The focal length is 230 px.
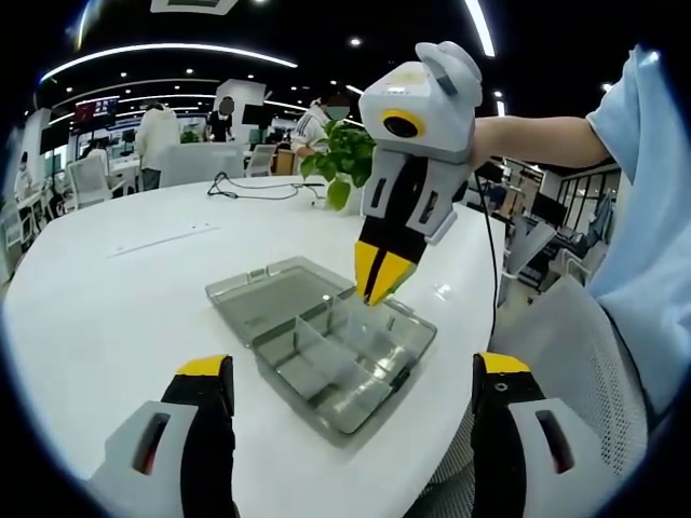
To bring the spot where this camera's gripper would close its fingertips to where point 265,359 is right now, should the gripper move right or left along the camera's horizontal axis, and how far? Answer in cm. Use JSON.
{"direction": "left", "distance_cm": 7.3}

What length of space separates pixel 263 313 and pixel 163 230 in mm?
401

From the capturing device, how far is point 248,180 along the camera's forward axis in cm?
98.2

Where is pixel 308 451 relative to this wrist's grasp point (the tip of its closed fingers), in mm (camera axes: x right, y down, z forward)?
(-38, 99, 17)

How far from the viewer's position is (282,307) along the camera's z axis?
0.251 metres

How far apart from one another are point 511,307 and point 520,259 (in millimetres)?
1076

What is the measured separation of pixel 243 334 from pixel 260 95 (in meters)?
6.022

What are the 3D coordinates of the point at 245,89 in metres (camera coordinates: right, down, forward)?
(-2.473, -3.964, 3.839)

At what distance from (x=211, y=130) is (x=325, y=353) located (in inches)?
158.17

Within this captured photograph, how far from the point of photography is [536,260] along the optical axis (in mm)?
2120

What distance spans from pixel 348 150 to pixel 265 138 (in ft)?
11.348

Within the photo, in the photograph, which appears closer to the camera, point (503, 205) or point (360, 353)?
point (360, 353)

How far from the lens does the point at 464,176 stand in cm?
14.5

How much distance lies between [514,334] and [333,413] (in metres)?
0.275

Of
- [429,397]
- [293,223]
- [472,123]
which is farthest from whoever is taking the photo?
[293,223]

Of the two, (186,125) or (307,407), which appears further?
(186,125)

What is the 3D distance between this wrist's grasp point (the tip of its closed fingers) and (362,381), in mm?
71

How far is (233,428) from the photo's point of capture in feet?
0.433

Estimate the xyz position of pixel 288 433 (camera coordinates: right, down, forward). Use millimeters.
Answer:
(-52, 148, 144)

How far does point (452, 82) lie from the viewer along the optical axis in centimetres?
9.4

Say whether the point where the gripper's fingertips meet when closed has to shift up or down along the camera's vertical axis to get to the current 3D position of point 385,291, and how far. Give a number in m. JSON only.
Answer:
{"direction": "up", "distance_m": 0.033}

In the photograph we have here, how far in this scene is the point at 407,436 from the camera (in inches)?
6.14

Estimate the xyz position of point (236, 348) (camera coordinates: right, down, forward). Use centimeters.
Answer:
(-12.4, 9.9, 21.2)

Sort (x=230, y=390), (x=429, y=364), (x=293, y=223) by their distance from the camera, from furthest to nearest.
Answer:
(x=293, y=223), (x=429, y=364), (x=230, y=390)

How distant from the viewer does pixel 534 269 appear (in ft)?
7.071

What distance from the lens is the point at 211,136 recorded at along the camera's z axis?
2801 millimetres

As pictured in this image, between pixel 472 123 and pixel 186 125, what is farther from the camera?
pixel 186 125
